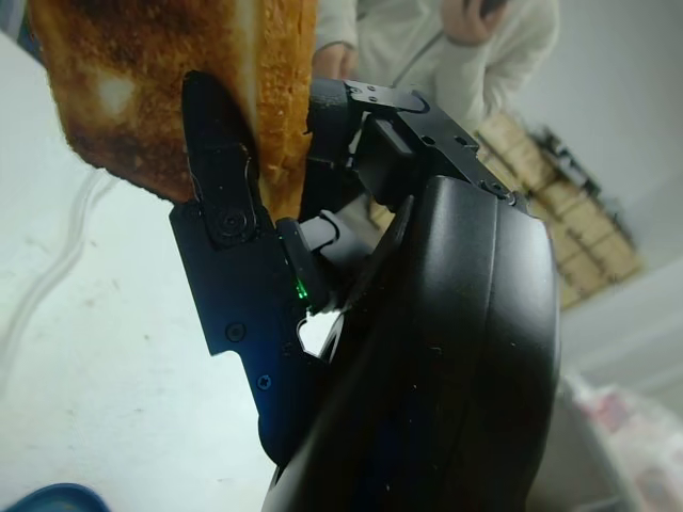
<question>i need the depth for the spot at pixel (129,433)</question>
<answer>0.258 metres</answer>
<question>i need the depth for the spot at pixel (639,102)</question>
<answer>2.311 metres</answer>
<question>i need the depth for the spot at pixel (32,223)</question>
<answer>0.311 metres</answer>
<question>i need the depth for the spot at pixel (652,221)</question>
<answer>2.462 metres</answer>
